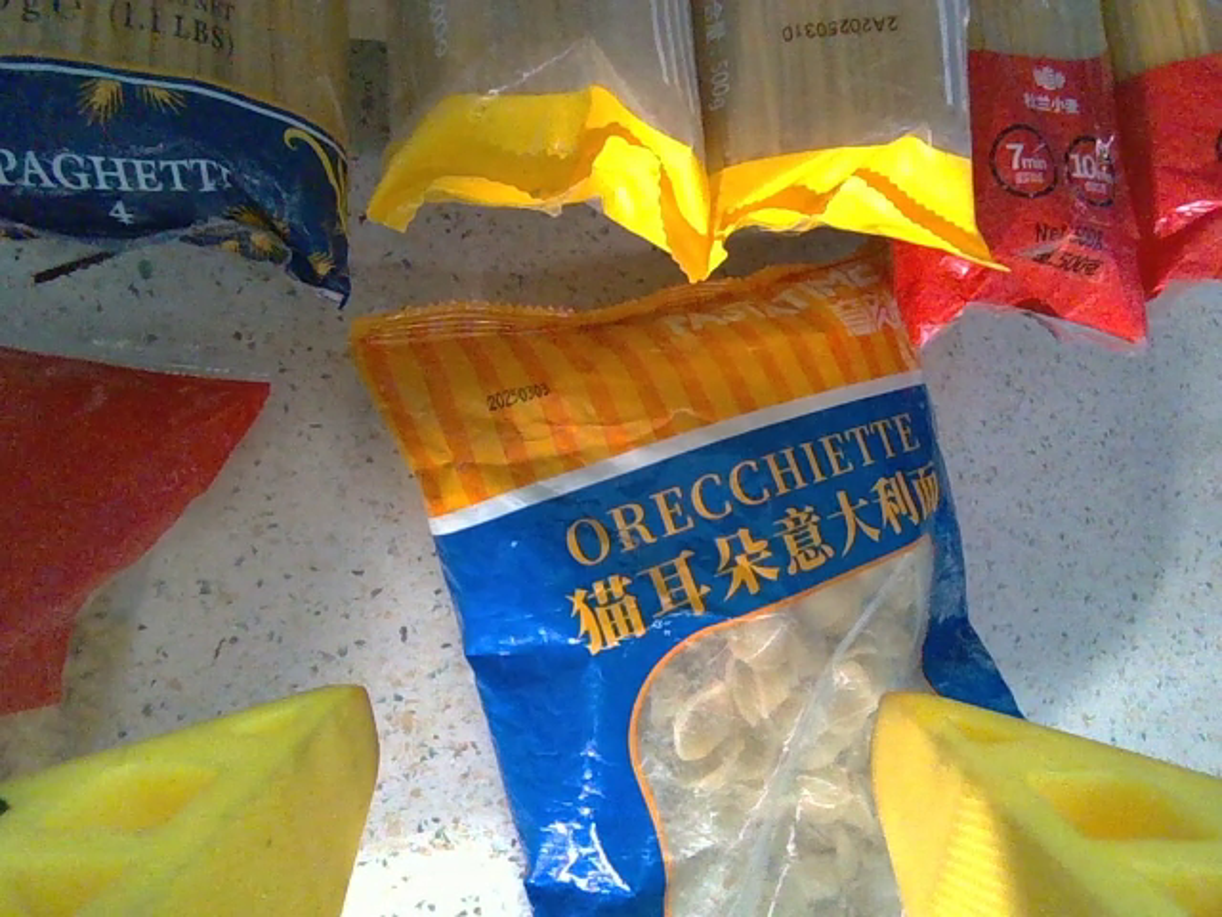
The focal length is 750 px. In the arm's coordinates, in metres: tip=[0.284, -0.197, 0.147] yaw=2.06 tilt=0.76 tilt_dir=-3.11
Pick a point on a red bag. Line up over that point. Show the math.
Red bag: pixel (1054, 211)
Going straight down, the gripper lands at: (444, 656)
Offset right in the image ≈ 0.141 m
Offset up in the image ≈ 0.120 m
Image right, in the arm's axes = (cos(yaw), sin(yaw)) = (cos(2.06), sin(2.06)) = (-0.470, 0.883)
Image up, in the arm's axes = (-sin(yaw), cos(yaw)) = (-0.883, -0.470)
Move = offset right × image right + offset up × image up = 0.141 × (-0.470, 0.883) + 0.120 × (-0.883, -0.470) = (-0.172, 0.068) m
Goal = tip + move = (0.284, -0.197) + (-0.172, 0.068) = (0.112, -0.129) m
Distance to move = √((-0.172)² + 0.068²) = 0.185 m
Lined up before moving (within 0.02 m)? 0.185 ≥ 0.02, so no
